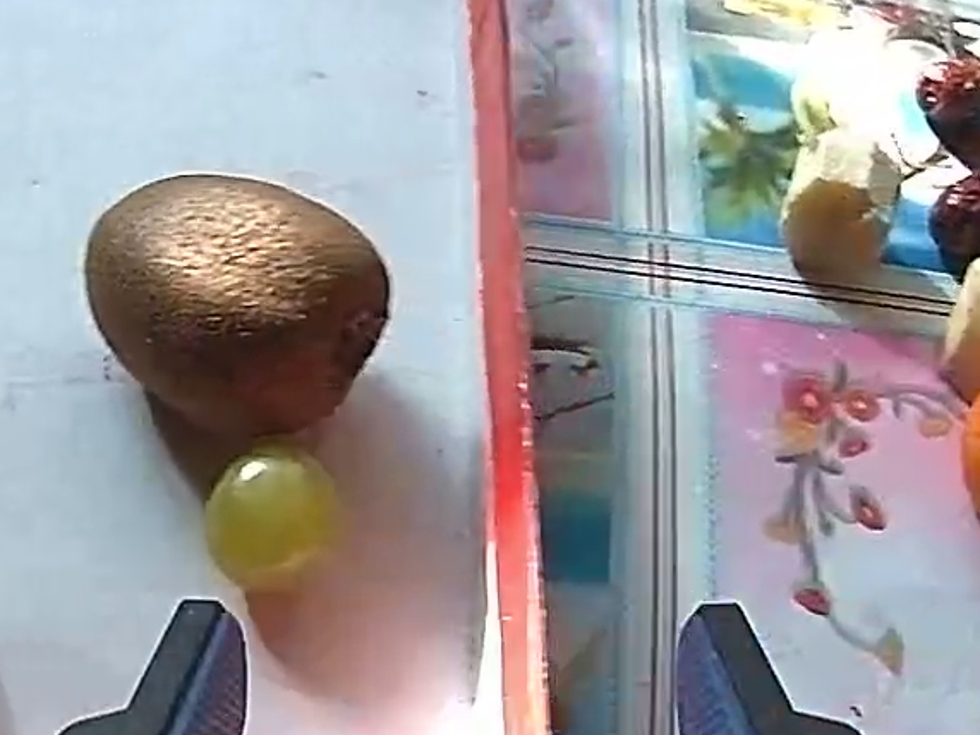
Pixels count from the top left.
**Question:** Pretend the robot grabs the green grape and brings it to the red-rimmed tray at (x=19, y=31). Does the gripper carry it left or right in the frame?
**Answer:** left

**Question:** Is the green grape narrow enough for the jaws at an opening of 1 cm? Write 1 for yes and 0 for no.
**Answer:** 0

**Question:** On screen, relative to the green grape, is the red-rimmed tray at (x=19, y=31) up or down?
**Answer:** up

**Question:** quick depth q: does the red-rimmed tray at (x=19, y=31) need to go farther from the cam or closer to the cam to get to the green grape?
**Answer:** closer

